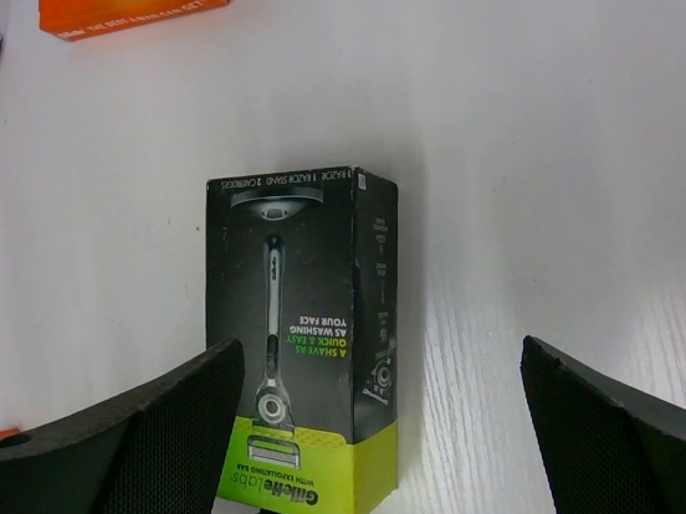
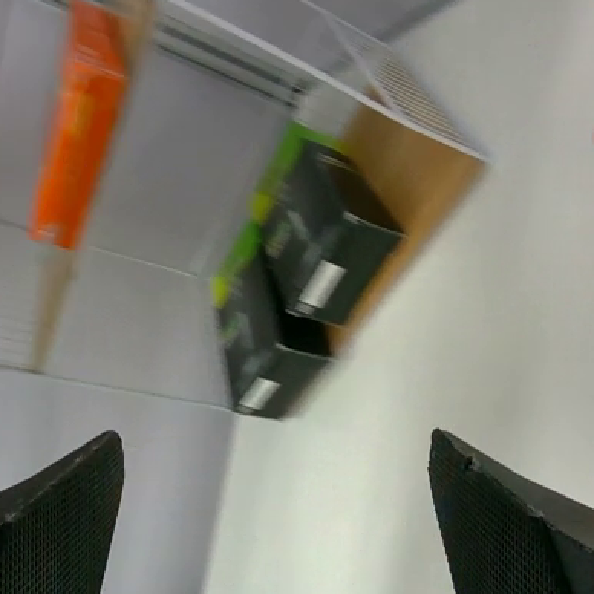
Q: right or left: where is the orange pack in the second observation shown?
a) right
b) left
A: b
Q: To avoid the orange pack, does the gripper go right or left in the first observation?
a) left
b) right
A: b
